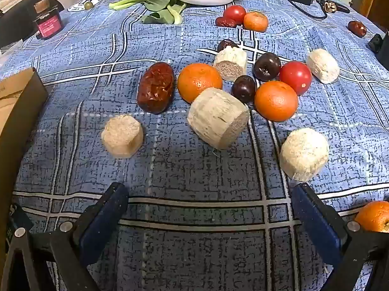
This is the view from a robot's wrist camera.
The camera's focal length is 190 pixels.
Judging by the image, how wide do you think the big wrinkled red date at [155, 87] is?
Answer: 1.0 inches.
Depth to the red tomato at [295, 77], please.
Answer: 5.7 inches.
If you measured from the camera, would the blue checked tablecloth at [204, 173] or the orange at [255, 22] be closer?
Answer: The blue checked tablecloth.
